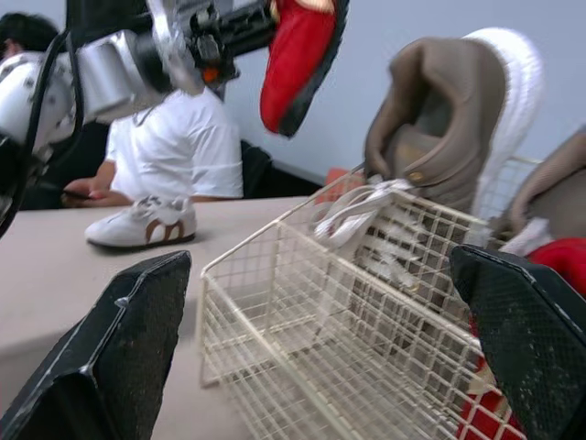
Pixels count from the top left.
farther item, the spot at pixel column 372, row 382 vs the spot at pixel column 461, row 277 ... The spot at pixel column 372, row 382
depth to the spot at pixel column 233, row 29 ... 269 mm
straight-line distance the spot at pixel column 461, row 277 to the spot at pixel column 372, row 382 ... 265 mm
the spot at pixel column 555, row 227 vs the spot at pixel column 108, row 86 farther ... The spot at pixel column 108, row 86
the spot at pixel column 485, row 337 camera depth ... 86 mm
